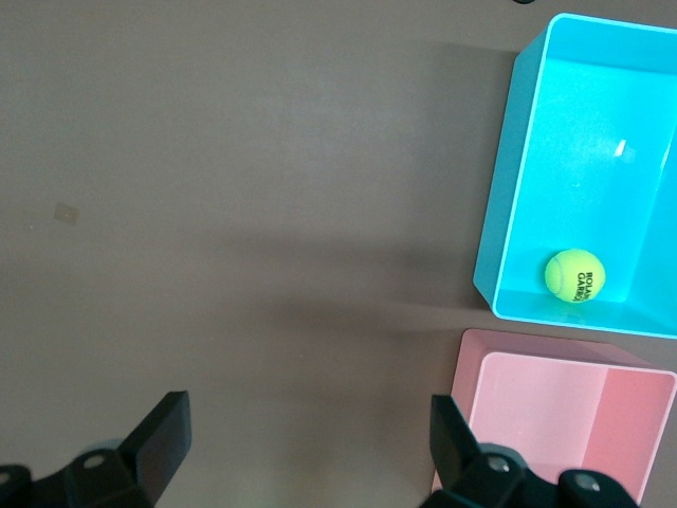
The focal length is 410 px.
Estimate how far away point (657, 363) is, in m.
0.589
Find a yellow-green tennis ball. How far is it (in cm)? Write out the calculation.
Location: (574, 274)
Edges: (575, 249), (575, 302)
Size in pixels = 302 - 249 = 53 px
Physical size: about 6.7 cm
Distance from the camera = focal length * physical size / size in pixels = 410 * 6.7 / 53 = 51.8 cm
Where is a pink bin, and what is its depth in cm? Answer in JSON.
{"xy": [569, 402], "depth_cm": 59.9}
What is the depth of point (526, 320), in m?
0.481
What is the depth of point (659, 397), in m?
0.508
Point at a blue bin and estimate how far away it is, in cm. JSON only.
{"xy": [586, 169], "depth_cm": 53.3}
